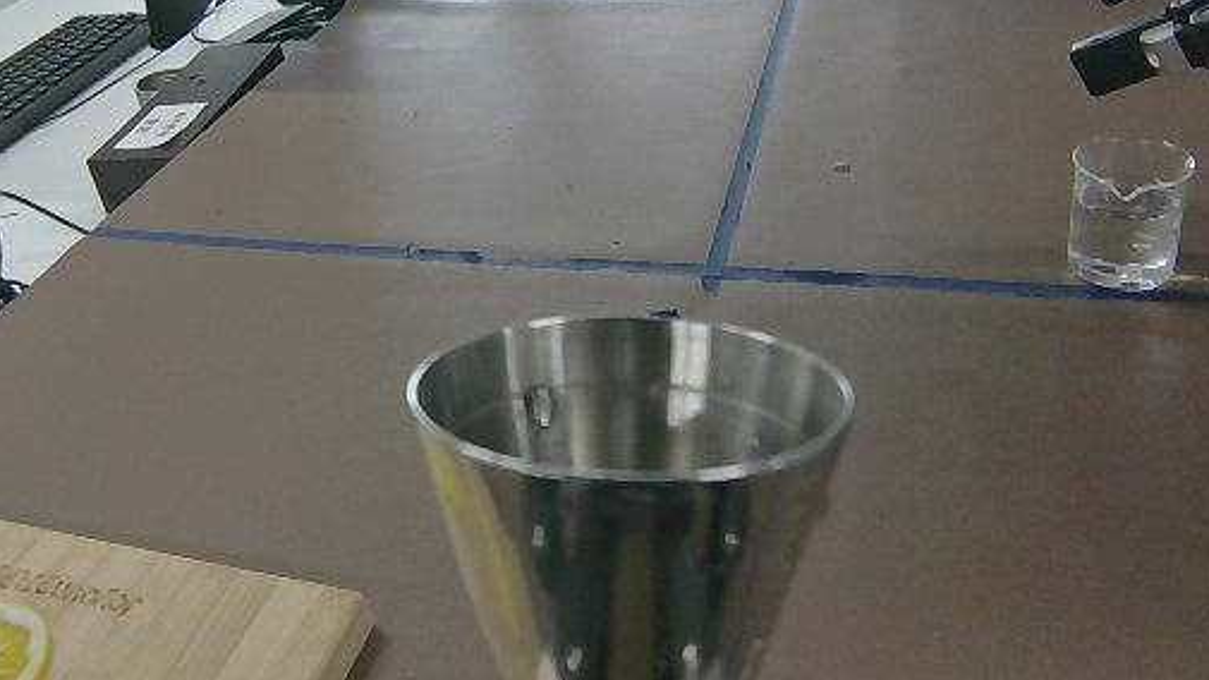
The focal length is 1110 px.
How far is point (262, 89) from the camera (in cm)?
87.3
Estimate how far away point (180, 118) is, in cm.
93.7
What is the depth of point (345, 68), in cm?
89.0
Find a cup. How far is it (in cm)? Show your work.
Pixel: (1131, 178)
Edge pixels: (1126, 291), (1134, 140)
Apparent span = √((1134 - 1126)² + (291 - 140)²) = 151 px
Actual span ≈ 7.0 cm
Depth = focal length · actual span / apparent span = 1110 · 7.0 / 151 = 51.5 cm
